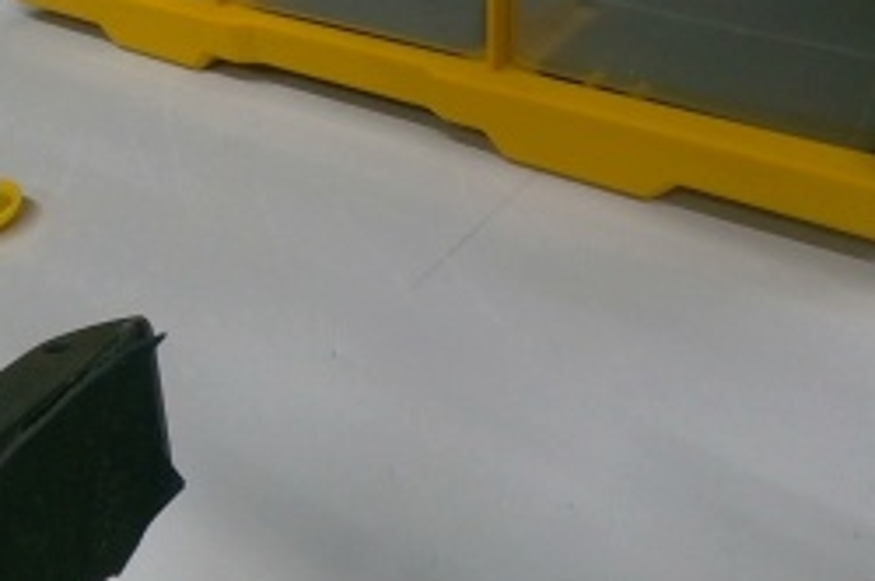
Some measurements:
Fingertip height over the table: 0.047 m.
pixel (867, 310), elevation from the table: 0.000 m.
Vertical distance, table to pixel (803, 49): 0.049 m.
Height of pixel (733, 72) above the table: 0.039 m.
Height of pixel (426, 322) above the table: 0.000 m.
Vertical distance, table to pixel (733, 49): 0.045 m.
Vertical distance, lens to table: 0.127 m.
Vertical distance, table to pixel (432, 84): 0.019 m.
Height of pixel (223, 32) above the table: 0.019 m.
